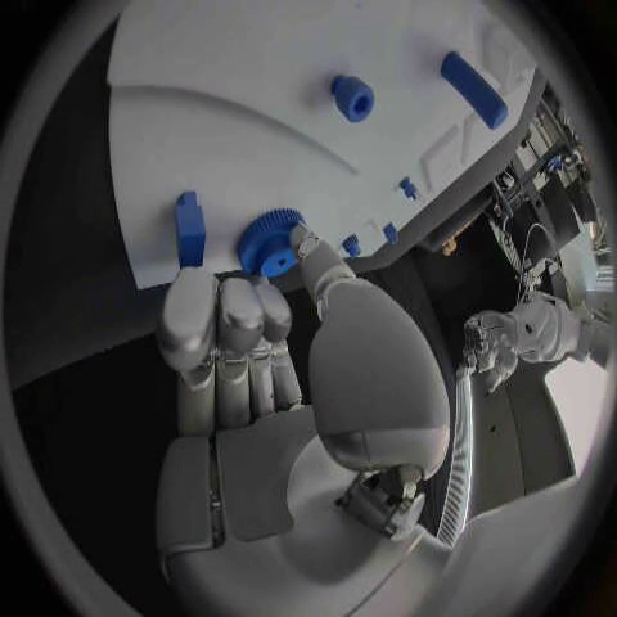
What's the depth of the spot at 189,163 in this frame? Approximately 57 mm.
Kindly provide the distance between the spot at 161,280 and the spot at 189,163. Approximately 83 mm.
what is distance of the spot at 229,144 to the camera Approximately 60 mm.
